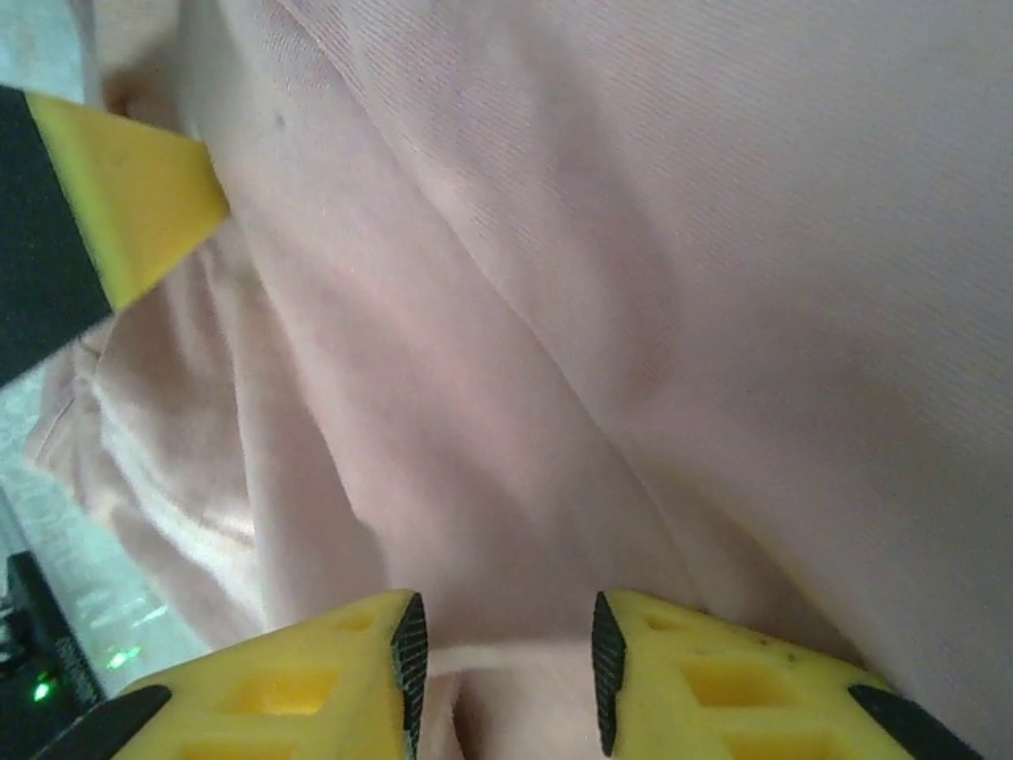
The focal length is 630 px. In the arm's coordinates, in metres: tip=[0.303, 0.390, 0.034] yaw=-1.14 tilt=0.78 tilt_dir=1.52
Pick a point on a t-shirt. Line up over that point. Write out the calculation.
T-shirt: at (632, 317)
Where the gripper would land: (535, 607)
Error right in the image ≈ 0.017 m
Error up in the image ≈ 0.046 m
Image right, in the arm's axes = (cos(yaw), sin(yaw)) = (cos(-1.14), sin(-1.14)) = (0.418, -0.909)
Image up, in the arm's axes = (-sin(yaw), cos(yaw)) = (0.909, 0.418)
Move = error right × image right + error up × image up = 0.017 × (0.418, -0.909) + 0.046 × (0.909, 0.418) = (0.049, 0.004) m
New position = tip + move = (0.303, 0.390) + (0.049, 0.004) = (0.352, 0.394) m
Length of the move = √(0.049² + 0.004²) = 0.049 m
Lined up before moving (within 0.02 m)? 0.049 ≥ 0.02, so no
